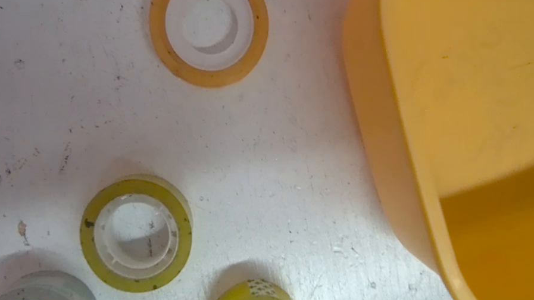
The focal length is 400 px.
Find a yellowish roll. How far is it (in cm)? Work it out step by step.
Pixel: (137, 274)
Opposite edges: (136, 175), (136, 291)
Span in pixels = 291 - 175 = 116 px
Real span: about 4.7 cm
Depth = focal length * real span / span in pixels = 400 * 4.7 / 116 = 16.2 cm
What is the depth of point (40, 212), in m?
0.181
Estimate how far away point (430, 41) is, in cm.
20.2
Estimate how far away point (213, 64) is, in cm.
18.4
